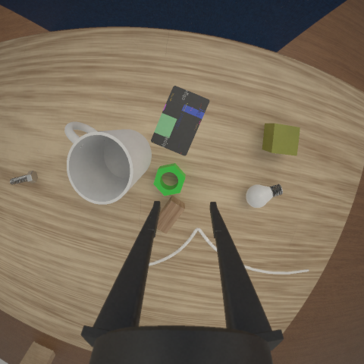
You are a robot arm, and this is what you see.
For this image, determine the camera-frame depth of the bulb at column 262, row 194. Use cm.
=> about 27.5 cm
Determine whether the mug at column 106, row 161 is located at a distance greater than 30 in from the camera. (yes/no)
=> no
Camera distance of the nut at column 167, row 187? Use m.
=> about 0.297 m
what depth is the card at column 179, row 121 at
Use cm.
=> about 28.3 cm
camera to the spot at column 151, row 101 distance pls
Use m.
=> about 0.278 m
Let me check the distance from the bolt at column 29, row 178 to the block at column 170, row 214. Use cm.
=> about 24.6 cm
